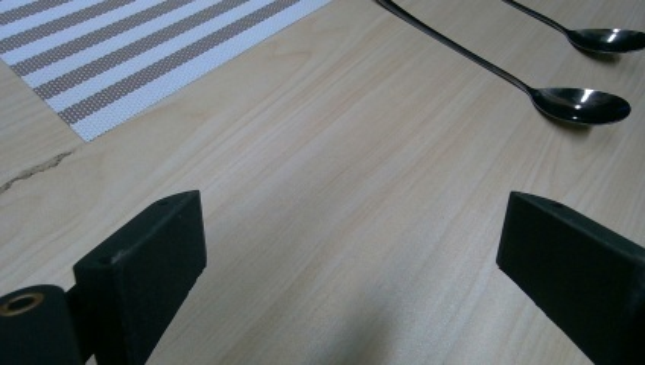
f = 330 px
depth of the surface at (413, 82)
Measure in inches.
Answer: The surface at (413, 82) sits about 8.3 inches away.
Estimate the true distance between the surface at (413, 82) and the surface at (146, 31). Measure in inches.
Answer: 6.7 inches or so.
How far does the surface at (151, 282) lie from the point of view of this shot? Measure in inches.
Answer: Its depth is about 2.7 inches.
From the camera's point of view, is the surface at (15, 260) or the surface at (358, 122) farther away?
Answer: Probably the surface at (358, 122).
